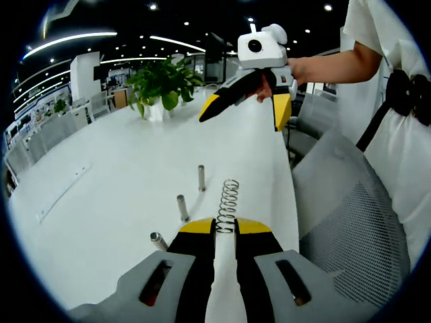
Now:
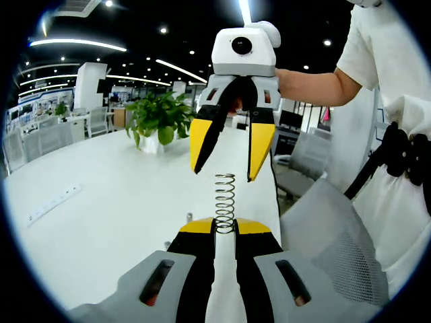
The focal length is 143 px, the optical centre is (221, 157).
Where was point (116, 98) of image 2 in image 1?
[114, 81]
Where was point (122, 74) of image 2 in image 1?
[117, 57]
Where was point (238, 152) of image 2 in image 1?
[245, 112]
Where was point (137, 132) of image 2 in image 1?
[141, 103]
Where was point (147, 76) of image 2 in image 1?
[142, 54]
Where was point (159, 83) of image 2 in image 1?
[157, 59]
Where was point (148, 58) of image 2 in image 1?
[141, 37]
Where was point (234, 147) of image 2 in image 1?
[240, 108]
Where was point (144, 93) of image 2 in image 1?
[142, 70]
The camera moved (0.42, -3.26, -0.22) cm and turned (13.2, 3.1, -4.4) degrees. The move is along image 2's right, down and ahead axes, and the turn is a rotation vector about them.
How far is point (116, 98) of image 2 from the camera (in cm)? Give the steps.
Same point in image 1: (114, 81)
Lens distortion: too large to triangulate
Estimated depth ≈ 463.3 cm
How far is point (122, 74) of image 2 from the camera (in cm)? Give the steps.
Same point in image 1: (117, 57)
Lens distortion: too large to triangulate
Estimated depth ≈ 447.8 cm
